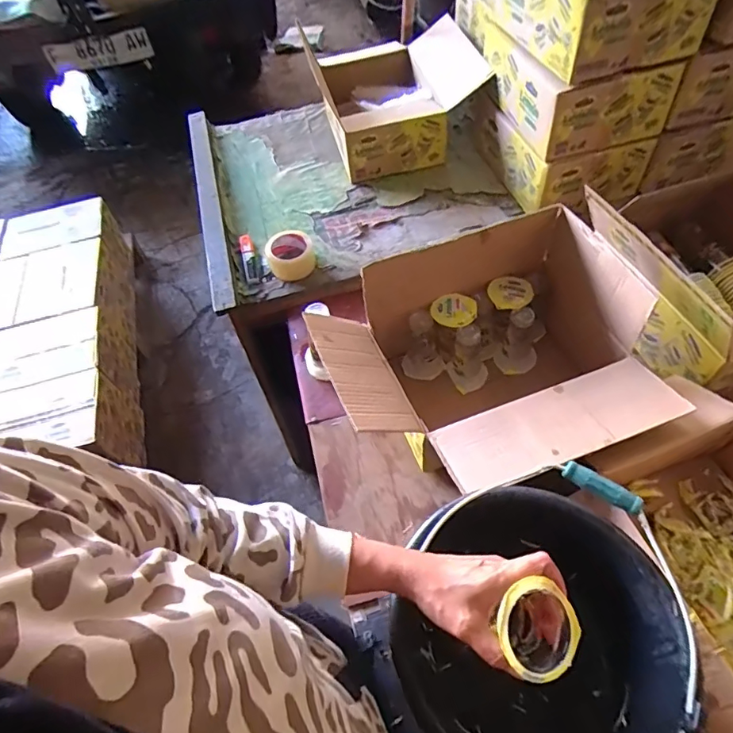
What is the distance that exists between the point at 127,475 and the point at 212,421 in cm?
136.1

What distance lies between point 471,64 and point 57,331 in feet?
4.388

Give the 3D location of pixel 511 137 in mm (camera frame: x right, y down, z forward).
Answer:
(298, -471, 1012)

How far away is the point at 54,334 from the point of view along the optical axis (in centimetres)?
134.8

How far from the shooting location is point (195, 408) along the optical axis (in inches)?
66.01

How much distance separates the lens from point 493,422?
26.42 inches

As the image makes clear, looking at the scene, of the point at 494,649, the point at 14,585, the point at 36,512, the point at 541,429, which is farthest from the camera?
the point at 541,429

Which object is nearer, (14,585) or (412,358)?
(14,585)

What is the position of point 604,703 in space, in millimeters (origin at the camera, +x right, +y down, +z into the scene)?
(249, 353, 515)

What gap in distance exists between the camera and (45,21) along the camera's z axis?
1718 mm

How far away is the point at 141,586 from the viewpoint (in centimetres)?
24.9

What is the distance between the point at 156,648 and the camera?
224 millimetres

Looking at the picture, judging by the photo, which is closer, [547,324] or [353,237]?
[547,324]

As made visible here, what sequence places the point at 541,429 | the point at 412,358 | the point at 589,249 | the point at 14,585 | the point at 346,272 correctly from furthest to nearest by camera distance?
1. the point at 346,272
2. the point at 412,358
3. the point at 589,249
4. the point at 541,429
5. the point at 14,585

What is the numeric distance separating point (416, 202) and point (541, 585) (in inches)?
35.05

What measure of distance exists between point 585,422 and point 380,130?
2.508ft

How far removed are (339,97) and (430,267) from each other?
795 mm

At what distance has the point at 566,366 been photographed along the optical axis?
93.5 cm

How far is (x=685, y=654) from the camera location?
1.469 ft

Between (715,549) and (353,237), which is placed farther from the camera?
(353,237)

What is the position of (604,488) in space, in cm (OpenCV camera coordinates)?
(24.1, 12.3, 49.7)

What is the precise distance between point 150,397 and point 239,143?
0.925 m

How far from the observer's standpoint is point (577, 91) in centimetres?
84.0
